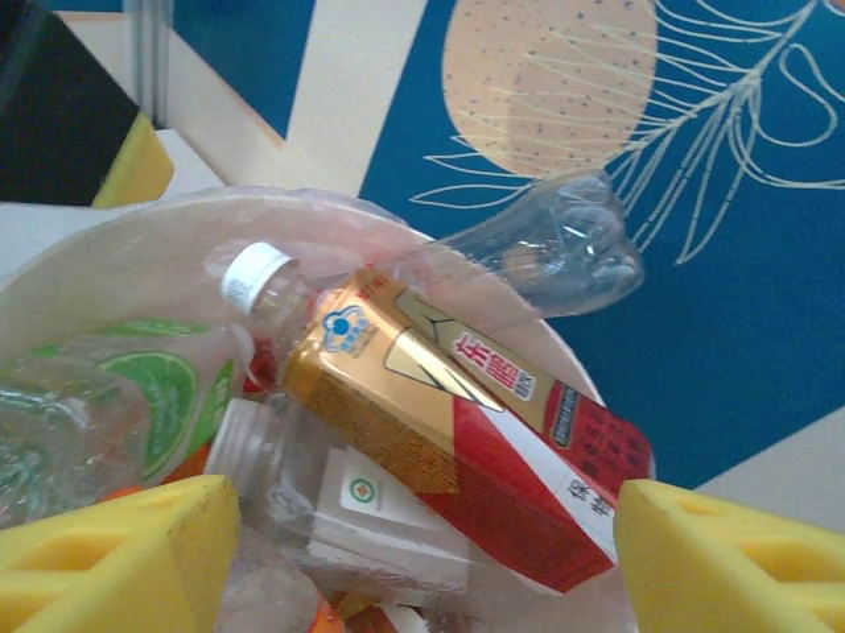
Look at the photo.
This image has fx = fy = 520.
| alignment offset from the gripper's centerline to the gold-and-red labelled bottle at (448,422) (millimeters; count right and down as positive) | [8, 42] |
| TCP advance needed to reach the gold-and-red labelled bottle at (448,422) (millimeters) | 76 |
